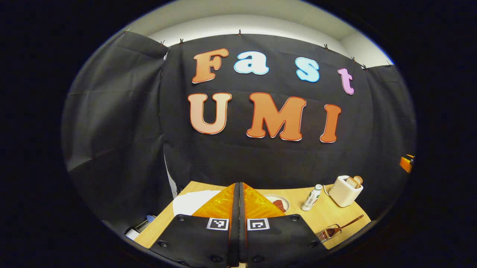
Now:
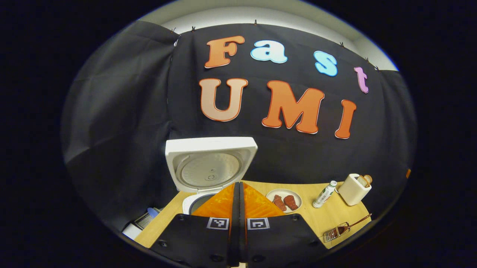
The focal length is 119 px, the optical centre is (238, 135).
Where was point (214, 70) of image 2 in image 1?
[201, 85]
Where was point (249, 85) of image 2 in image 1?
[233, 99]
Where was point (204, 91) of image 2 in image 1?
[192, 106]
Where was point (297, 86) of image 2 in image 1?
[278, 96]
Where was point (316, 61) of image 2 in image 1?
[298, 69]
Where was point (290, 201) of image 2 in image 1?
[278, 205]
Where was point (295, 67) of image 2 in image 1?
[276, 77]
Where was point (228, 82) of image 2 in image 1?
[214, 96]
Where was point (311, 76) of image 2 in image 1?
[292, 84]
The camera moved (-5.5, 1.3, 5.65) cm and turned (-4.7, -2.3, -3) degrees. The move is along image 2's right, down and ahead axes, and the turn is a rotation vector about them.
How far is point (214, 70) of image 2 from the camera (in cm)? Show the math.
Same point in image 1: (201, 85)
Lens distortion: too large to triangulate
Depth by eye: about 67.4 cm
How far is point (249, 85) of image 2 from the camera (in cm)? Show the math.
Same point in image 1: (233, 99)
Lens distortion: too large to triangulate
Depth by eye: about 65.7 cm
